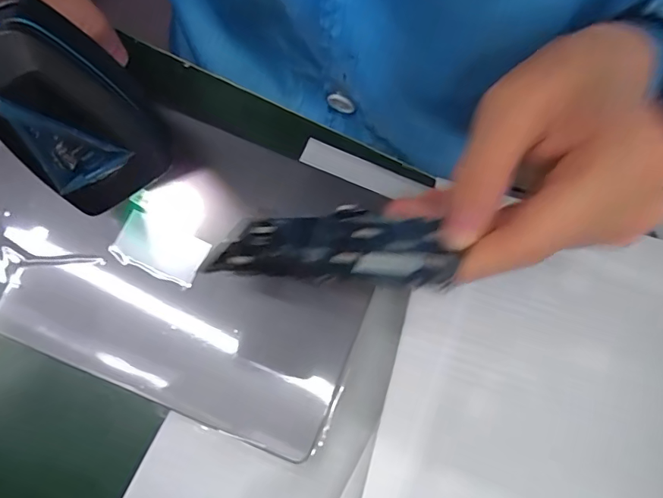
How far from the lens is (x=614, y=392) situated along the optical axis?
0.26 meters

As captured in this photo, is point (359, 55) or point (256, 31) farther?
point (256, 31)

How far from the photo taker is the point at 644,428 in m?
0.25

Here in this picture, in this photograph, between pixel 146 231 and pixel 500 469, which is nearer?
pixel 500 469

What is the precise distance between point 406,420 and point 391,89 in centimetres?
18.6

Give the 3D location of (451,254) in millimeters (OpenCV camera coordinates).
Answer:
(45, 2, 176)

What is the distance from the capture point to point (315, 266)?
0.661 ft

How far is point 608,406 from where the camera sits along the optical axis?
0.26m

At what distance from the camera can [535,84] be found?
175mm

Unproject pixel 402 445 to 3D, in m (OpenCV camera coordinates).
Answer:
(0.036, 0.099, 0.234)

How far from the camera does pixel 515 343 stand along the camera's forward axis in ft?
0.85

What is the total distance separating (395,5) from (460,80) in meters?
0.06

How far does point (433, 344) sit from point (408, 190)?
4.32 inches

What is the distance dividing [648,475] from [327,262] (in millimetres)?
210

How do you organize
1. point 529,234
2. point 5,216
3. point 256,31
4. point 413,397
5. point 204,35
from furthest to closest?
point 204,35 > point 256,31 > point 5,216 > point 413,397 > point 529,234

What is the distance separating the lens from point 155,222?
28.7 centimetres

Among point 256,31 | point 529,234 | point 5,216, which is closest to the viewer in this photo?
point 529,234

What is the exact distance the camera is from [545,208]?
6.34 inches

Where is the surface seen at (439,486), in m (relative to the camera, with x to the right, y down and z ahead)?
(0.054, 0.119, 0.234)

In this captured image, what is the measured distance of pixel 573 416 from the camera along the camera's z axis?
0.838 feet

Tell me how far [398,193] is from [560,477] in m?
0.19

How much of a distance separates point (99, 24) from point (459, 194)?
0.20m

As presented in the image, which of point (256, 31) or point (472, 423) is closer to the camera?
point (472, 423)
